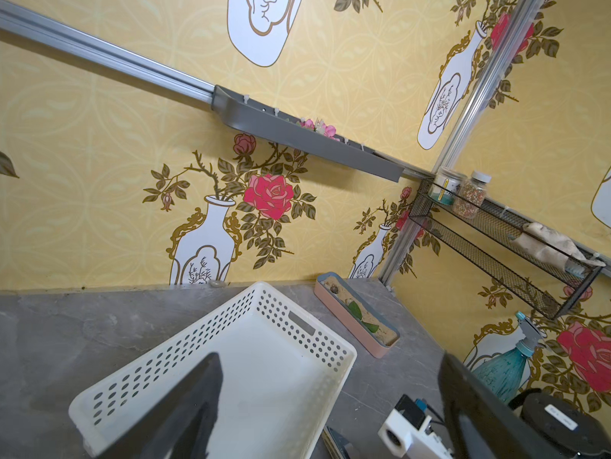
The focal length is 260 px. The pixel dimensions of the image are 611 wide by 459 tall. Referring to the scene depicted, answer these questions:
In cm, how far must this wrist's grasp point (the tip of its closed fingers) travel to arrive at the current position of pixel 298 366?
48.5

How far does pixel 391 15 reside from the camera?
0.548 m

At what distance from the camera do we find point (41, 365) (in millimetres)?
407

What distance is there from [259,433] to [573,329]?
0.712m

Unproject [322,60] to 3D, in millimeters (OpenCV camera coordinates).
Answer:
(37, -336, 533)

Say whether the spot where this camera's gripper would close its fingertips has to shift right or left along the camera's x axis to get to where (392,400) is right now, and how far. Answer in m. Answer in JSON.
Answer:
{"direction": "right", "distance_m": 0.179}

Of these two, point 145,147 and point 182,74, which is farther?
point 145,147

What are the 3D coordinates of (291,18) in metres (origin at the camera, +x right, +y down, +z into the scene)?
(-0.023, -0.371, 0.475)

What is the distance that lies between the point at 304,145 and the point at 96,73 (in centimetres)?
32.9

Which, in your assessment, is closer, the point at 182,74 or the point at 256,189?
the point at 182,74

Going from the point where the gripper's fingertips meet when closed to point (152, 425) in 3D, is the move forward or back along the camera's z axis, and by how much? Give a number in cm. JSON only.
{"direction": "back", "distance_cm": 2.9}

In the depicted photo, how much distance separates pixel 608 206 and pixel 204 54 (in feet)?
2.909

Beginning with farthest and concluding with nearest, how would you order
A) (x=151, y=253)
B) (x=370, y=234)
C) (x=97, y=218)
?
(x=370, y=234), (x=151, y=253), (x=97, y=218)

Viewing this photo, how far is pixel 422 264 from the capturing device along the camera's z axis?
0.896m

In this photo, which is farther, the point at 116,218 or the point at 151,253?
the point at 151,253

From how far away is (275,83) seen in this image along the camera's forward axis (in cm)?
51.8

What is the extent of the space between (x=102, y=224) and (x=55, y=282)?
13.7 cm

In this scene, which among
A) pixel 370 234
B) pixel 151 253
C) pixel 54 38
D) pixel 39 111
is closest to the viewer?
pixel 54 38

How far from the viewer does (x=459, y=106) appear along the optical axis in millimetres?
765

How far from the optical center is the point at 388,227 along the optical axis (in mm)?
899

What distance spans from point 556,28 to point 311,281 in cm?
95.9

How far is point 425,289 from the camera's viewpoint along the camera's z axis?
87.9 centimetres

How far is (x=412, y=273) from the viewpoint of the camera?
0.930 m

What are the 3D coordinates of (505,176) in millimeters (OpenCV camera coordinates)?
(582, -143, 694)

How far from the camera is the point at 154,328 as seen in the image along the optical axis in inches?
20.07

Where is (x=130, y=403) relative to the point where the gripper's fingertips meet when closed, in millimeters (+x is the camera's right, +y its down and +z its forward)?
(-251, 179, 290)

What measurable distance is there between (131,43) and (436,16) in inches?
25.70
